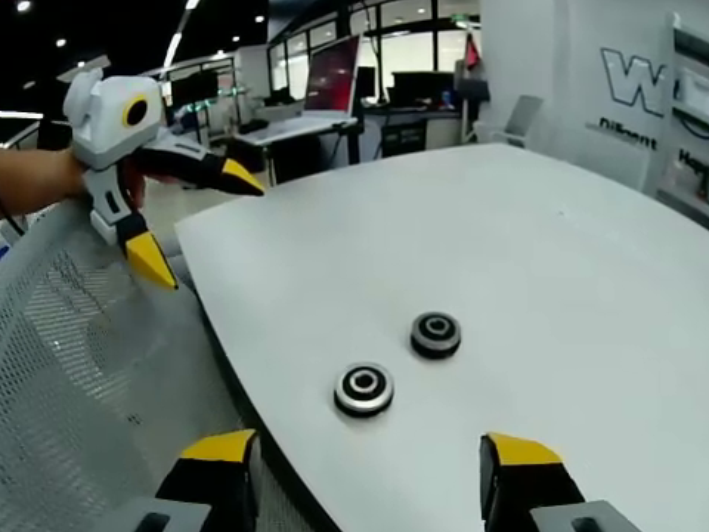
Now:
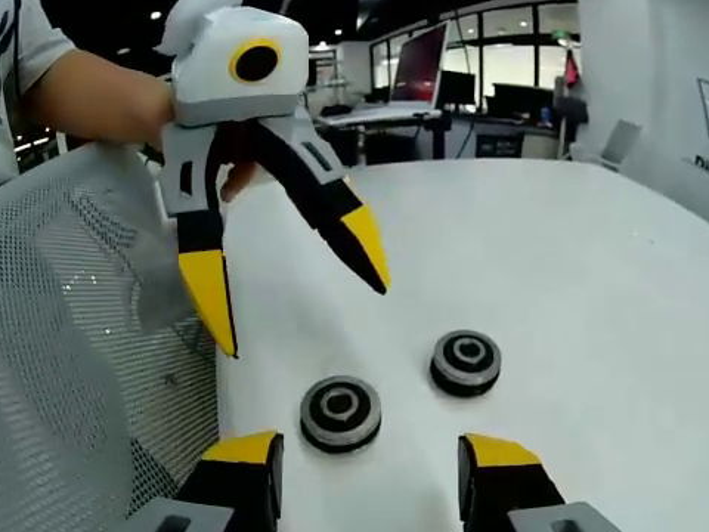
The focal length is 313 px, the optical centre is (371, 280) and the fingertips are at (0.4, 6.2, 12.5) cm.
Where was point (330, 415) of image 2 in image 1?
[360, 390]
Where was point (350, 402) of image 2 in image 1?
[371, 380]
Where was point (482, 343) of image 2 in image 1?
[445, 320]
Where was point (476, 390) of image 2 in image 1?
[446, 353]
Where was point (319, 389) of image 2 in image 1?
[348, 371]
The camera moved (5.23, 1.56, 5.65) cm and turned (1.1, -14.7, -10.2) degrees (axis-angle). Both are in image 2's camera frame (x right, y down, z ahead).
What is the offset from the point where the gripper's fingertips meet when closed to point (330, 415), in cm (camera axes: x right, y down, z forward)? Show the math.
Match in image 1: (360, 390)
Lens distortion: small
Corrected for the turn = (360, 390) rotated by (-1.1, 14.7, 10.2) degrees = (421, 402)
Shift in x = 421 - 330 = 91 px
Pixels from centre = 421 - 371 = 50 px
Depth = (focal length · move right - pixels from centre · move ahead) / shift = (313 · 5.23 - 50 · 5.65) / 91 = (1636.99 - 282.5) / 91 = 1354.49 / 91 = 14.9 cm
Right of the camera ≈ -2.1 cm
Down from the camera ≈ 7.0 cm
Offset = (right, down, depth) - fingertips = (-2.1, 7.0, 14.9) - (0.4, 6.2, 12.5) = (-2.5, 0.8, 2.4) cm
Between the fingers? no
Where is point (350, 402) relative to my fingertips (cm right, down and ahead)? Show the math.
Match in image 1: (371, 380)
Lens distortion: small
Corrected for the turn = (371, 380) rotated by (-1.1, 14.7, 10.2) degrees = (434, 395)
Shift in x = 434 - 350 = 84 px
Pixels from centre = 434 - 371 = 63 px
Depth = (focal length · move right - pixels from centre · move ahead) / shift = (313 · 5.23 - 63 · 5.65) / 84 = (1636.99 - 355.95) / 84 = 1281.04 / 84 = 15.3 cm
Right of the camera ≈ -1.1 cm
Down from the camera ≈ 6.3 cm
Offset = (right, down, depth) - fingertips = (-1.1, 6.3, 15.3) - (0.4, 6.2, 12.5) = (-1.5, 0.1, 2.8) cm
Between the fingers? no
